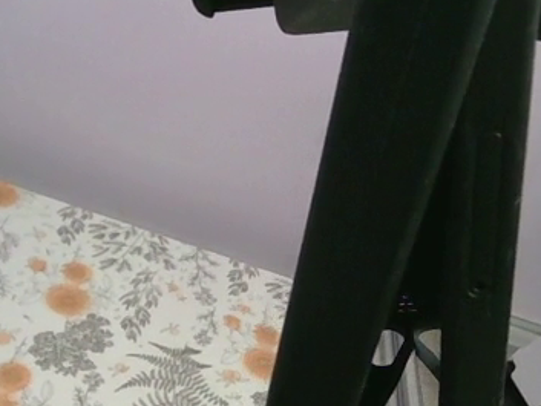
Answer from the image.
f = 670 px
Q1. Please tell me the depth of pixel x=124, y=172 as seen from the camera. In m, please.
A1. Roughly 0.787 m

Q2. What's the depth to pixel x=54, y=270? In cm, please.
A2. Roughly 64.4 cm

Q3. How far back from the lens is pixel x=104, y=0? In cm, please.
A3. Roughly 69.3 cm

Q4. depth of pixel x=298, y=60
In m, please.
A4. Roughly 0.710 m

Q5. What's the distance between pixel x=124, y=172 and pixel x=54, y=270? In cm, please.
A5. Roughly 18.0 cm

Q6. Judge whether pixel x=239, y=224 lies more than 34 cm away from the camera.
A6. Yep

